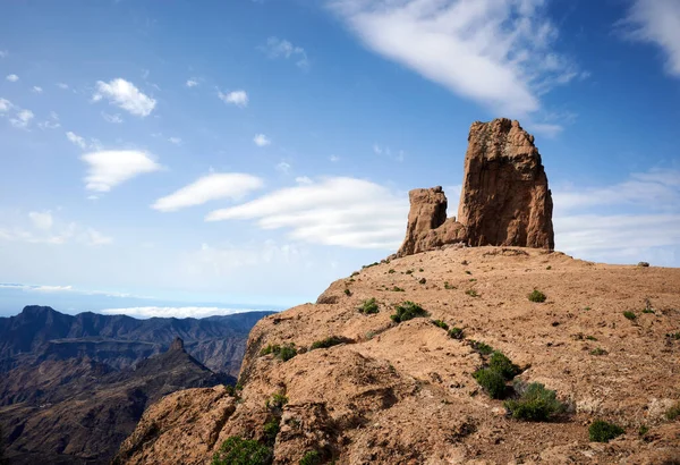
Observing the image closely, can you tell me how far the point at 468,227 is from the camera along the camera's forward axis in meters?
53.4

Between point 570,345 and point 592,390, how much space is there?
5.02 meters

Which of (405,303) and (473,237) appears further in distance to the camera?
(473,237)

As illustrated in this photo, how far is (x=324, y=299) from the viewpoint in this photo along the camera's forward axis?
35.0m

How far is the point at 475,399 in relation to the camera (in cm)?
1608

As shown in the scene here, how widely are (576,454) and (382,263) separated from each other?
143 feet

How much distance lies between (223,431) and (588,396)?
13.1 meters

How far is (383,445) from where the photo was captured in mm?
13125

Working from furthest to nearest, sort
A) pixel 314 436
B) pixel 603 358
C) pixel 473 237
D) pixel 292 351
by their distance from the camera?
pixel 473 237, pixel 292 351, pixel 603 358, pixel 314 436

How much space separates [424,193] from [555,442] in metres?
50.0

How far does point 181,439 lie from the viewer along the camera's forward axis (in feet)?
56.0

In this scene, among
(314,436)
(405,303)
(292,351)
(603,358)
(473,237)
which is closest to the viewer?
(314,436)

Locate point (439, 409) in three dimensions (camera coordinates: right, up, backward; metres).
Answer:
(3.43, -6.14, -14.78)

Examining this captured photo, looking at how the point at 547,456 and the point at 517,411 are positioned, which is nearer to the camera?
the point at 547,456

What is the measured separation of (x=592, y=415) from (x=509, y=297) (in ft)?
52.4

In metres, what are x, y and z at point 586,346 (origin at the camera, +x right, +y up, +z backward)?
(11.12, -5.14, -19.27)

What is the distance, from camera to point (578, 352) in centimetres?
1873

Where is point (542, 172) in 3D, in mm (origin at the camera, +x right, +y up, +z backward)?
(24154, 7104, -51000)

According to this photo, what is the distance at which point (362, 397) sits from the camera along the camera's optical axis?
1608 centimetres

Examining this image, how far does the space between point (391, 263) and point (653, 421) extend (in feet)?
129

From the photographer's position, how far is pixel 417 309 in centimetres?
2689

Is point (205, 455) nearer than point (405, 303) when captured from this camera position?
Yes

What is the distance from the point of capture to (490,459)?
11484mm
